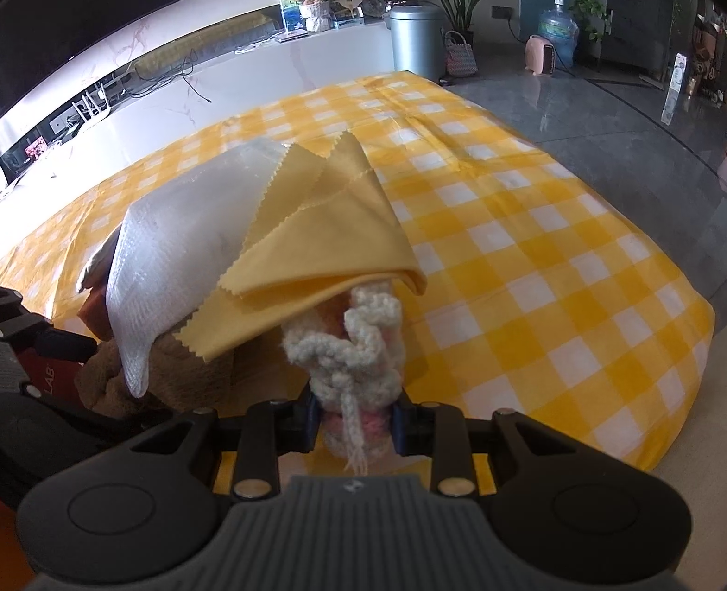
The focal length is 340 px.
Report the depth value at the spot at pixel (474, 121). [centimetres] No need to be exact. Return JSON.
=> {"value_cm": 36}
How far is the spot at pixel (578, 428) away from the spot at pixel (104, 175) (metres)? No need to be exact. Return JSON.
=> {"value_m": 1.96}
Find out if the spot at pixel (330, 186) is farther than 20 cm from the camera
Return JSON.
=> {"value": false}
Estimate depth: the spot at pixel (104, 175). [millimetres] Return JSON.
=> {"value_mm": 1317}
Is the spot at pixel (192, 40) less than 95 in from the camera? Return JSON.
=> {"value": true}
